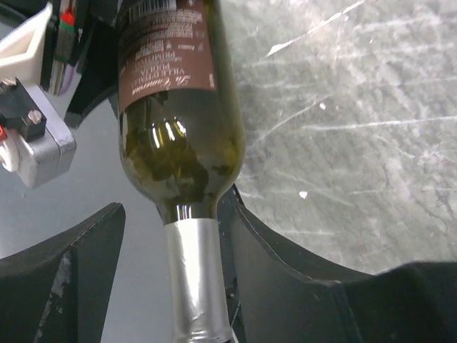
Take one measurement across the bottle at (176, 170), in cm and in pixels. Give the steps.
Actual size: about 6.1 cm
Edges: (125, 172), (239, 169)
Size in the image = sqrt((239 - 125)^2 + (172 - 169)^2) = 114 px
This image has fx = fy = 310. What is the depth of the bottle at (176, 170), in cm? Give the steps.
Distance from the camera = focal length * actual size / size in the image = 310 * 6.1 / 114 = 16.6 cm
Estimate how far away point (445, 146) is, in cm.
32.1
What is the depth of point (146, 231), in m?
0.461
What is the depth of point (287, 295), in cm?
6.3
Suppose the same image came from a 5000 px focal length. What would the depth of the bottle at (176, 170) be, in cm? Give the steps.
Distance from the camera = focal length * actual size / size in the image = 5000 * 6.1 / 114 = 267.5 cm
